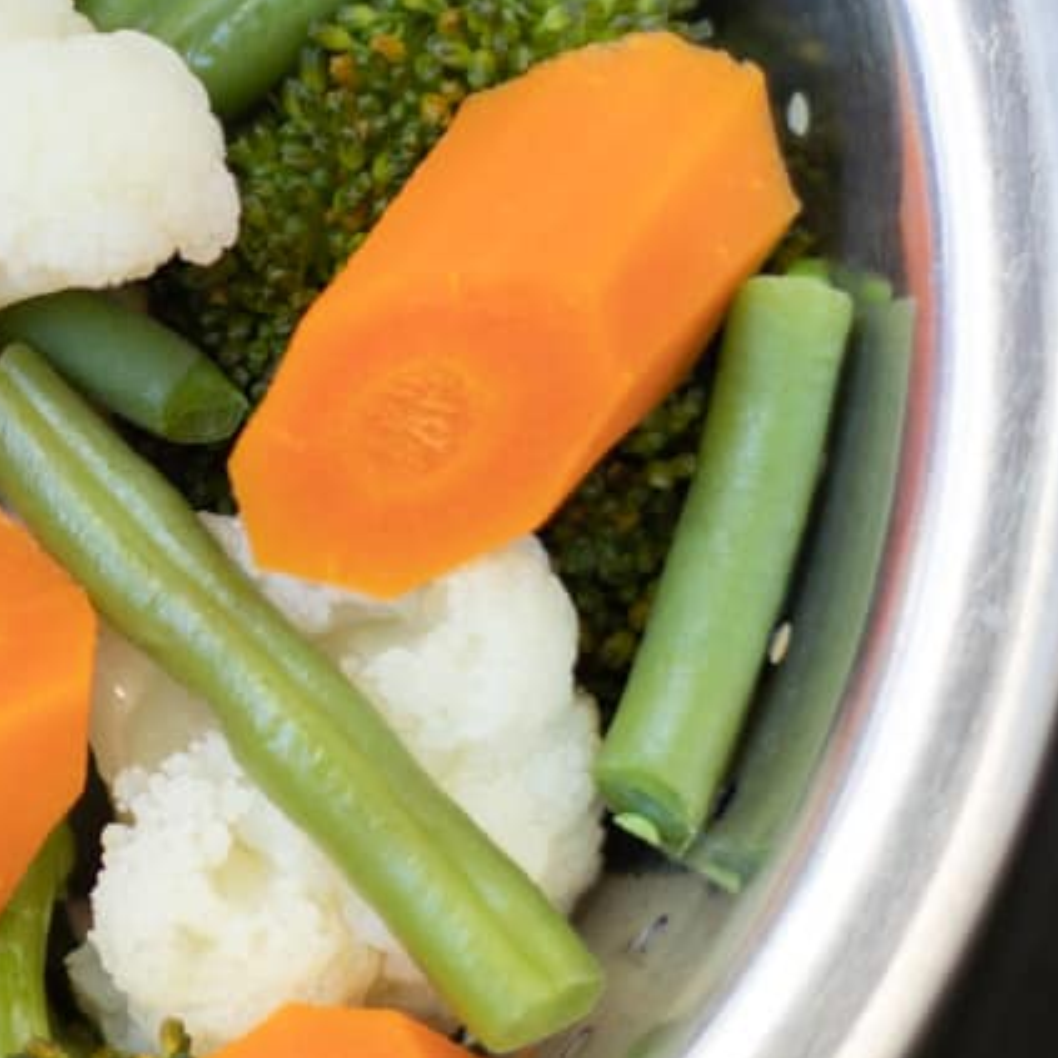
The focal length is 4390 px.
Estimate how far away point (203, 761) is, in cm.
31.6
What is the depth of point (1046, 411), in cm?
29.9
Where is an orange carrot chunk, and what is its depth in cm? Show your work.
Location: (511, 311)
Endpoints: (268, 569), (746, 63)
Size in pixels = sqrt((746 - 268)^2 + (569 - 63)^2) = 696 px
Physical size ≈ 4.9 cm
Distance from the camera = focal length * physical size / size in pixels = 4390 * 4.9 / 696 = 30.9 cm
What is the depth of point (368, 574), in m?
0.32
